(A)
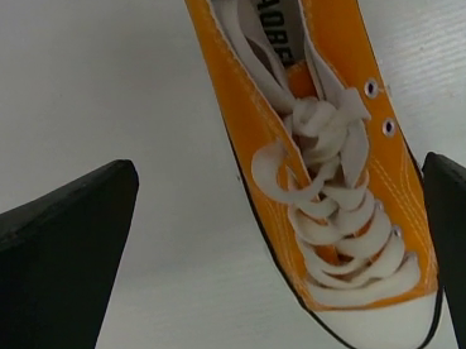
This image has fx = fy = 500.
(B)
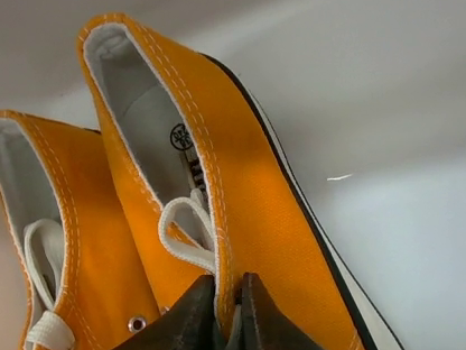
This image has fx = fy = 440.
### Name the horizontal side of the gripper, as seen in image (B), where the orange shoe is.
left

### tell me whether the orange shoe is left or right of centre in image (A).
right

